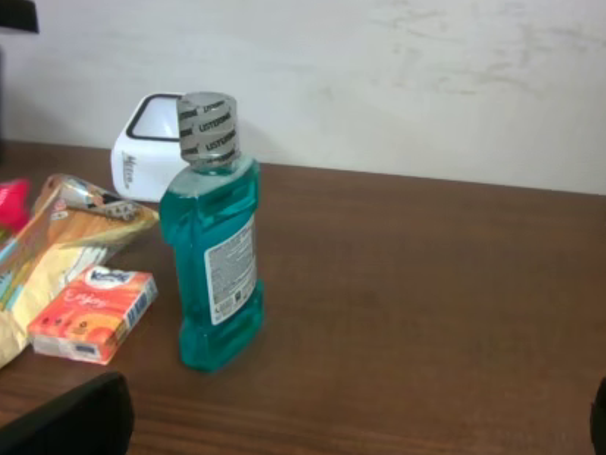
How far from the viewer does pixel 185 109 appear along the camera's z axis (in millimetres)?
261

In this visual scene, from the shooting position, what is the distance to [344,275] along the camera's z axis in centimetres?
42.6

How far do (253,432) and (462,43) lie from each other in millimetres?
461

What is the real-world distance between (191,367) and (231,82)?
389mm

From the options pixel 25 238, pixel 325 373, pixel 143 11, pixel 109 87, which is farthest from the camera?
pixel 109 87

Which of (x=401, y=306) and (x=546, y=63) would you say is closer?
(x=401, y=306)

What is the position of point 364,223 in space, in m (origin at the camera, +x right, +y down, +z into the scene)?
(0.067, -0.004, 0.507)

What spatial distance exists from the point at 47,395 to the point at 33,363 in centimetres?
3.4

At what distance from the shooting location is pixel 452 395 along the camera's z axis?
0.306 metres

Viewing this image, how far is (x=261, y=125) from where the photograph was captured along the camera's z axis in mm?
627

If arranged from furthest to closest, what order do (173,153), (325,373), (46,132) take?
(46,132)
(173,153)
(325,373)

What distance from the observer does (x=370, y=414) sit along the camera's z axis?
29.5 cm

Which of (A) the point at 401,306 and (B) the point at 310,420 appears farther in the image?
(A) the point at 401,306

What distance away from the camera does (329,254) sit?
45.5 centimetres

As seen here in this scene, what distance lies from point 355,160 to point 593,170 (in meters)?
0.305

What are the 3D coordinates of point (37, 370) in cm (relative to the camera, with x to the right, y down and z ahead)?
(-17.2, 9.4, 33.4)

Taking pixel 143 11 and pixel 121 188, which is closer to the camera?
pixel 121 188

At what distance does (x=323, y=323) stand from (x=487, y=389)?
5.06 inches

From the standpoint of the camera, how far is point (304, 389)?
31.3cm

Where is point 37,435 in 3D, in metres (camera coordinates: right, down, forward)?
(-0.038, 0.030, 0.073)

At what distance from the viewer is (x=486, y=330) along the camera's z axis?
0.359m

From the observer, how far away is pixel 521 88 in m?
0.535

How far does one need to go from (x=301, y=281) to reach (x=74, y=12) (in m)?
0.451
